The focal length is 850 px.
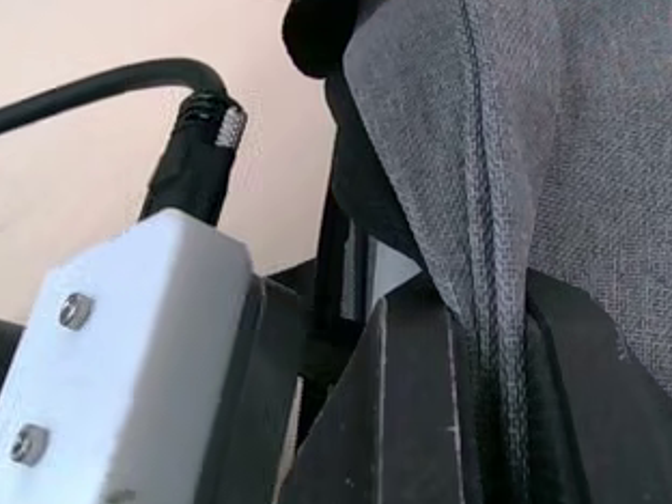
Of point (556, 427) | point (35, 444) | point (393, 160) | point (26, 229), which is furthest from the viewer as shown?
point (26, 229)

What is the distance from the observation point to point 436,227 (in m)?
0.087

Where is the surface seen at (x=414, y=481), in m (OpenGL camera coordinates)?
(0.006, -0.017, -0.062)

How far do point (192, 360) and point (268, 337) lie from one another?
2.0 cm

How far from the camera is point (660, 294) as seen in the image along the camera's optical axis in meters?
0.101

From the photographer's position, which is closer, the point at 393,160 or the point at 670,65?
the point at 393,160

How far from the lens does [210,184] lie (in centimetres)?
15.9

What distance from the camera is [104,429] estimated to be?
0.118 m

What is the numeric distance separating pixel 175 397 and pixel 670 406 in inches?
3.00

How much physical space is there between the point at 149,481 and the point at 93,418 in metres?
0.012

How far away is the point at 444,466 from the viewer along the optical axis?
63 millimetres

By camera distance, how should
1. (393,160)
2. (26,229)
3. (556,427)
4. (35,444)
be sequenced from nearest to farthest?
(556,427) < (393,160) < (35,444) < (26,229)

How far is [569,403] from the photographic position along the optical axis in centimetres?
6.7

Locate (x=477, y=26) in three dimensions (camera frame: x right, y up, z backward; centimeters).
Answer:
(1.6, 2.5, -9.2)

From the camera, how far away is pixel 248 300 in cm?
14.5

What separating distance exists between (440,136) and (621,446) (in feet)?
0.135

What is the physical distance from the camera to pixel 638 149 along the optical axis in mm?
115

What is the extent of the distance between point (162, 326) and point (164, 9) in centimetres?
30.9

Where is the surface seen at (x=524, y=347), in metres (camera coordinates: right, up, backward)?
(0.017, -0.009, -0.077)

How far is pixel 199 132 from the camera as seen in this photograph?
163mm

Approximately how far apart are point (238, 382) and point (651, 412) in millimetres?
83

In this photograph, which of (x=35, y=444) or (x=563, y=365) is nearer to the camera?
(x=563, y=365)
